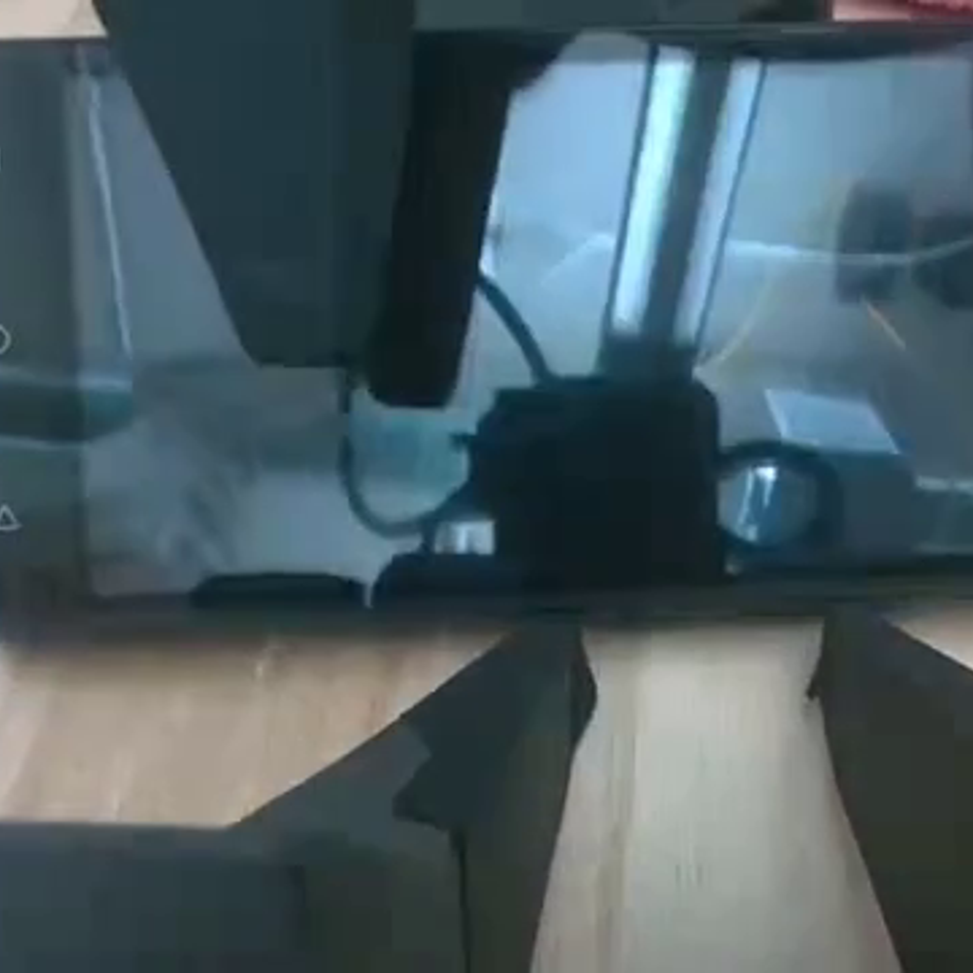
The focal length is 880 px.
Give a pixel on a black smartphone, and its distance along the optical axis in cm. Answer in JSON. -> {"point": [528, 322], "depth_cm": 10}
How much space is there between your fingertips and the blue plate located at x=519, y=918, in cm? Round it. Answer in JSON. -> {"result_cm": null}
